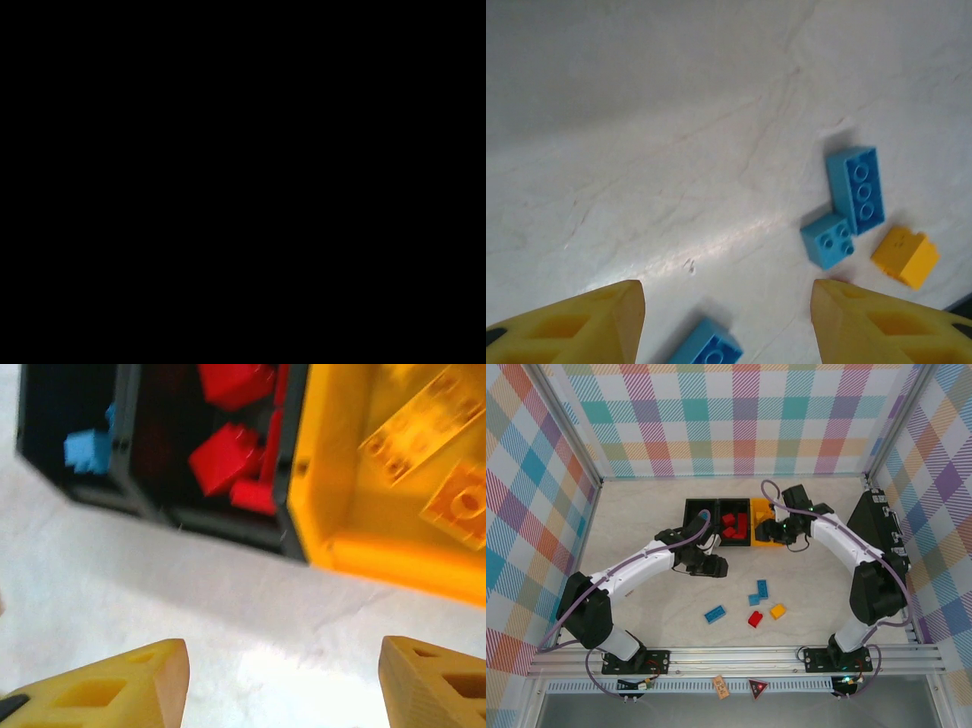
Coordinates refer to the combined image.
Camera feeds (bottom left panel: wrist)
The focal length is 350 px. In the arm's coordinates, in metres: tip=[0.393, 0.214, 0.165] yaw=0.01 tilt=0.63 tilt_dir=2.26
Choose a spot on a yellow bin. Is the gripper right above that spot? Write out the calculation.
Yellow bin: pixel (414, 565)
Where the gripper would land: (377, 581)
Gap right in the picture ≈ 0.026 m
Gap up in the picture ≈ 0.016 m
Picture right, in the arm's axes = (cos(yaw), sin(yaw)) = (cos(0.01), sin(0.01)) = (1.000, 0.010)
Picture up, in the arm's axes = (-sin(yaw), cos(yaw)) = (-0.010, 1.000)
Move = gap right * picture right + gap up * picture up = 0.026 * (1.000, 0.010) + 0.016 * (-0.010, 1.000) = (0.026, 0.016) m
New position = tip + move = (0.393, 0.214) + (0.026, 0.016) = (0.419, 0.230) m
Distance to move = sqrt(0.026^2 + 0.016^2) = 0.031 m
Lined up (within 0.02 m)? 0.031 >= 0.02, so no
